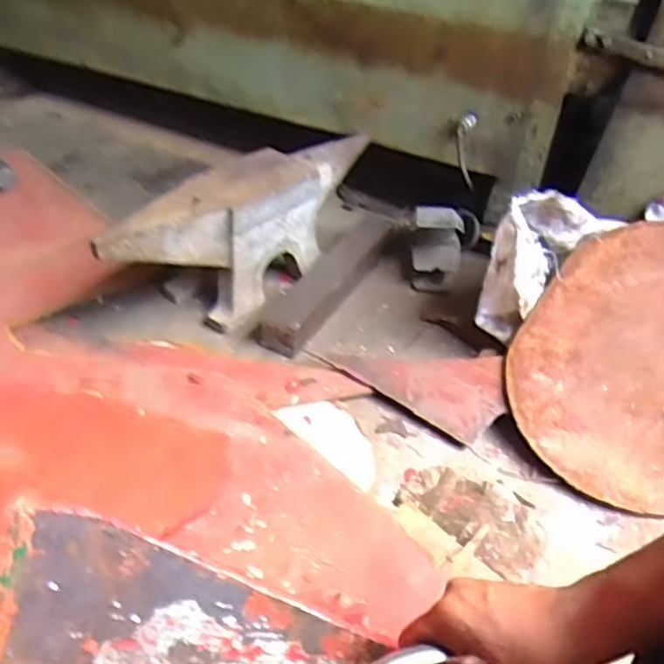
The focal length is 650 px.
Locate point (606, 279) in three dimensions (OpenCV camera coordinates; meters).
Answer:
(0.457, -0.088, 1.082)

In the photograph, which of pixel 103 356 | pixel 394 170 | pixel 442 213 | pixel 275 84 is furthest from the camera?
pixel 275 84

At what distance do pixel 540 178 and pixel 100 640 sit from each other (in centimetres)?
115.7

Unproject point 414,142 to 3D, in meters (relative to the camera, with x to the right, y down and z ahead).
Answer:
(0.174, -0.398, 1.368)

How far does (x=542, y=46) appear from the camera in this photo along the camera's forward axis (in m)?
1.204

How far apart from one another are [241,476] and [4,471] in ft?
1.548

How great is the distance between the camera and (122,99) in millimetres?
1663

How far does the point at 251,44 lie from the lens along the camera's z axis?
1.565 meters

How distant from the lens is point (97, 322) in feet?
3.730

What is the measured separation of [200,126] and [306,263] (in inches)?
22.60

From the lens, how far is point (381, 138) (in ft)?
4.608

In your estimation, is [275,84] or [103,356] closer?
[103,356]

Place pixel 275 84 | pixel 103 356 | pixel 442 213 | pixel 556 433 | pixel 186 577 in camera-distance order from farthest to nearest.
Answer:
1. pixel 275 84
2. pixel 442 213
3. pixel 103 356
4. pixel 556 433
5. pixel 186 577

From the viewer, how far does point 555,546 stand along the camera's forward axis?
83.0 centimetres

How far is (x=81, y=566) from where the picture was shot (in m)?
0.407

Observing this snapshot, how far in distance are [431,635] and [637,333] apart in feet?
2.494

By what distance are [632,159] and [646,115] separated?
7.6 centimetres

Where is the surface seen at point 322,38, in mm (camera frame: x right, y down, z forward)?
(-21, -672, 1486)

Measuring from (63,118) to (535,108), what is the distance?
1221 mm

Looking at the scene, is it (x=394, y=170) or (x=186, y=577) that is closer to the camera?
(x=186, y=577)

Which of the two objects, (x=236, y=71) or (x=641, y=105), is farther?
(x=236, y=71)

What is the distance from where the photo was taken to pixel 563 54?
1.126m

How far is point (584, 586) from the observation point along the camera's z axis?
0.394 metres
